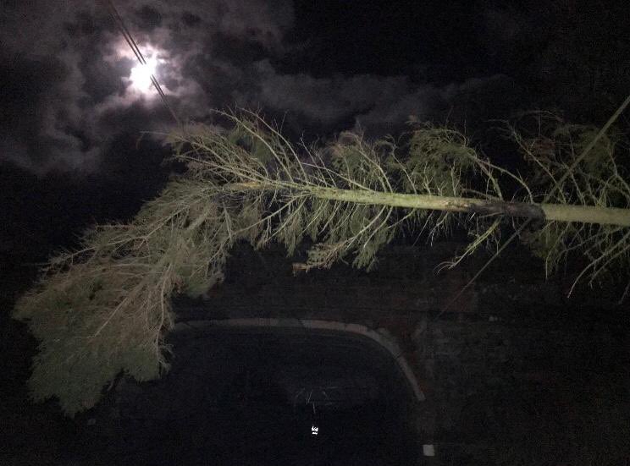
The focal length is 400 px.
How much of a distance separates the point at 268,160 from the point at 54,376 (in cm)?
455

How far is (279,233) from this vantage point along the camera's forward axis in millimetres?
5527

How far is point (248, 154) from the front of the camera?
4.95 metres

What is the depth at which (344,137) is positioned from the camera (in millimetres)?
5070

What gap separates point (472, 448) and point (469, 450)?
0.27 ft

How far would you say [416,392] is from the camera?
31.6ft

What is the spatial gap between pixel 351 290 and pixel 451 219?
5550 mm

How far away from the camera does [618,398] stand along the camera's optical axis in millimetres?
7941

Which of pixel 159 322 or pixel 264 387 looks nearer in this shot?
pixel 159 322

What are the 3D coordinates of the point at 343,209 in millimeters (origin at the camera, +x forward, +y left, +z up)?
(5387, -379, 317)

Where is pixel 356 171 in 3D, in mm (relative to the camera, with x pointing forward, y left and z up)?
(5191, -539, 796)

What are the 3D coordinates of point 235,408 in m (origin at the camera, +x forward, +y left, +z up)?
(12.33, 2.42, -5.38)

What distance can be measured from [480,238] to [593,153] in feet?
6.96

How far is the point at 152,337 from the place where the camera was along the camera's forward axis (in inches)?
205

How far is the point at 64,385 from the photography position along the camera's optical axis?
609 cm

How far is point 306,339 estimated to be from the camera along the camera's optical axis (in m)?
11.5

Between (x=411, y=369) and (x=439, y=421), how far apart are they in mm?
1278

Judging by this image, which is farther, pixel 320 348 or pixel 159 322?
pixel 320 348

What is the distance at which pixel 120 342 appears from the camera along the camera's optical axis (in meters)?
5.32

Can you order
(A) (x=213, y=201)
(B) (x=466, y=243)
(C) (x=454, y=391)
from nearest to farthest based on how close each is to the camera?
(A) (x=213, y=201), (C) (x=454, y=391), (B) (x=466, y=243)

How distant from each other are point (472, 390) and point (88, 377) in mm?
7735

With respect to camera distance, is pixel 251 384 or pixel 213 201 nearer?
pixel 213 201

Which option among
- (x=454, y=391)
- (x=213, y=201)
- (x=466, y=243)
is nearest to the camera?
(x=213, y=201)
